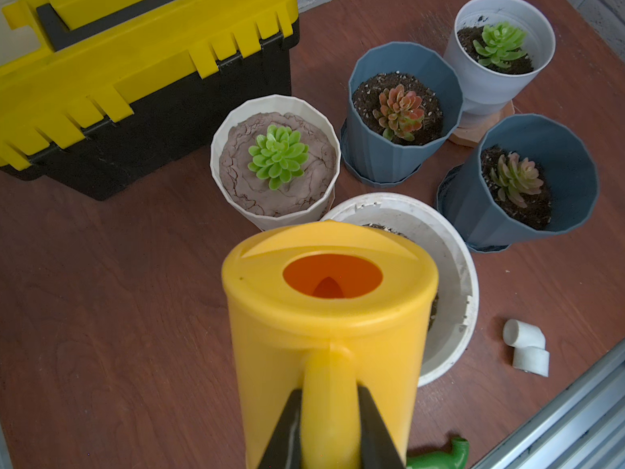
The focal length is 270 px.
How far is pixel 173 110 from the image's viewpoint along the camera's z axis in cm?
35.1

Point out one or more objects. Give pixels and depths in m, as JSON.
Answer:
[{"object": "white pot", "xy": [452, 266], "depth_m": 0.258}]

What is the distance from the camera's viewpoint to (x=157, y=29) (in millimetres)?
284

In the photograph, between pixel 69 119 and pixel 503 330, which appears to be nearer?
pixel 69 119

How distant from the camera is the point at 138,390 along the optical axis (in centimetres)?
35.1

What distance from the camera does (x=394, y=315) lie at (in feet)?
0.248

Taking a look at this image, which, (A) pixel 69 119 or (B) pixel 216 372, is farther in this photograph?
(B) pixel 216 372

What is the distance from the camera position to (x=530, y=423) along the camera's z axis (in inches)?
13.03

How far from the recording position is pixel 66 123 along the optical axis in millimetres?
289

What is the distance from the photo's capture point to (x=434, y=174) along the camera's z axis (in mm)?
424

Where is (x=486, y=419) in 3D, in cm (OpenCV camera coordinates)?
(23.0, 22.8, 33.4)

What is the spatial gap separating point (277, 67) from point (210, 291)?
302 millimetres

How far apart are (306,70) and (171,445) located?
547 mm

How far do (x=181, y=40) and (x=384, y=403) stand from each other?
1.159 ft

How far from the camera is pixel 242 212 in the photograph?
284 millimetres

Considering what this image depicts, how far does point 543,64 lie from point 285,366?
0.462 meters

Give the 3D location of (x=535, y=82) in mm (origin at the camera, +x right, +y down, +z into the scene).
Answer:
(412, -261, 477)

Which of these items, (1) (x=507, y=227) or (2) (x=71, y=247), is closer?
(1) (x=507, y=227)
